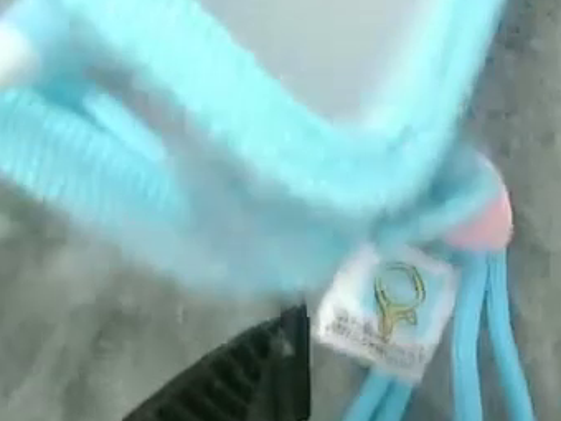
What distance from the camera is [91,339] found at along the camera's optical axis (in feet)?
0.565

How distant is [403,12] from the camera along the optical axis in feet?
0.659

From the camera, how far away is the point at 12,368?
0.555 ft

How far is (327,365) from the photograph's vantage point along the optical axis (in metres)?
0.177

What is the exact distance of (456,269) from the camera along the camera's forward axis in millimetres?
183

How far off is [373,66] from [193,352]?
8.6 cm

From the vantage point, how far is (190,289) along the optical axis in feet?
0.582

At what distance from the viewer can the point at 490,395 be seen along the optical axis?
0.590 feet

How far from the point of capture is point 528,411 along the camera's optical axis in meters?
0.180

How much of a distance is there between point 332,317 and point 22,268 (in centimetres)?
7.0

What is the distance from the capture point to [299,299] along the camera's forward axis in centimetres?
18.0

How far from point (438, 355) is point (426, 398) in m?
0.011

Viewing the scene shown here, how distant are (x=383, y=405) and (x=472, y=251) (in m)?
0.044

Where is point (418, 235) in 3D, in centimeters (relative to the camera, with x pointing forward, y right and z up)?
(18.0, 3.4, -0.6)

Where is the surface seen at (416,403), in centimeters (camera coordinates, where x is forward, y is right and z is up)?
(17.7, 3.3, -4.7)

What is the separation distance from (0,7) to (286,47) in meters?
0.067

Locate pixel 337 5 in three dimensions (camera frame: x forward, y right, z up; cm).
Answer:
(19.9, 1.5, 5.5)
